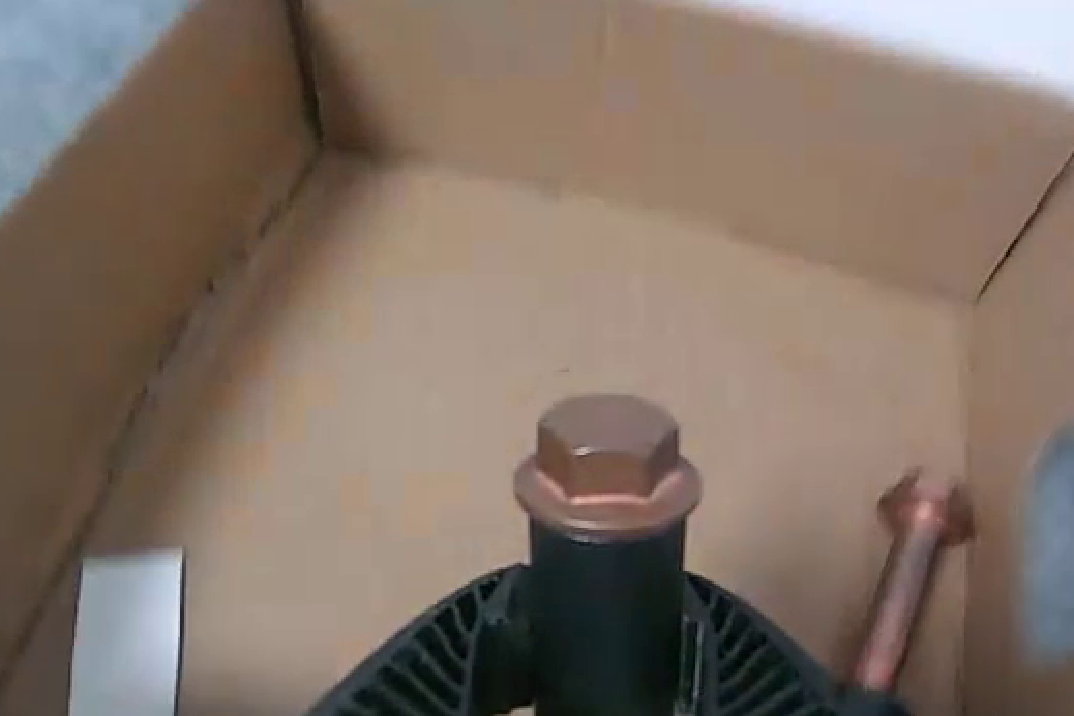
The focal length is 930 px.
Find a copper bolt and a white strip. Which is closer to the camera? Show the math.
Copper bolt: at (921, 510), depth ~ 20.6 cm
White strip: at (131, 603), depth ~ 18.3 cm
Compare the depths: 18.3 < 20.6
Closer to the camera: white strip
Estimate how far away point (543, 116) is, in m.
0.232
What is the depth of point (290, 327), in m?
0.222
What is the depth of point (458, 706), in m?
0.100
